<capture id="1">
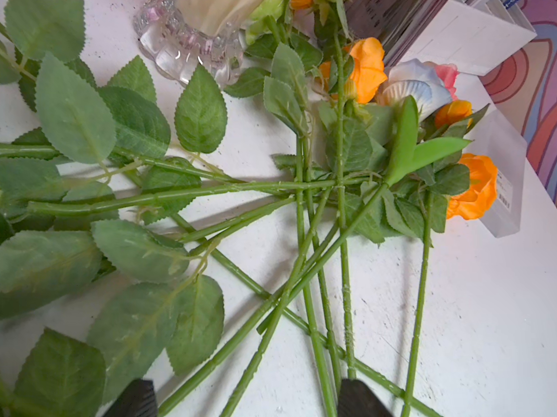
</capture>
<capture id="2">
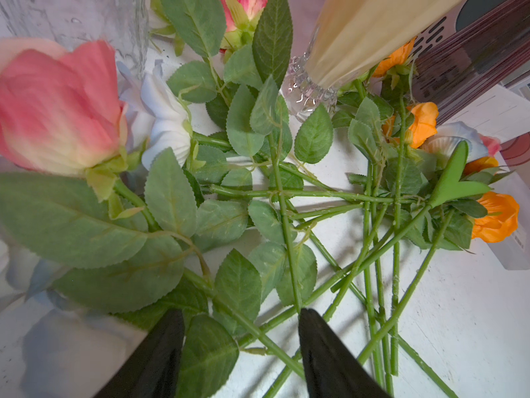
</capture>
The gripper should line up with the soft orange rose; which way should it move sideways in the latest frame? Right.
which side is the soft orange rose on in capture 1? Right.
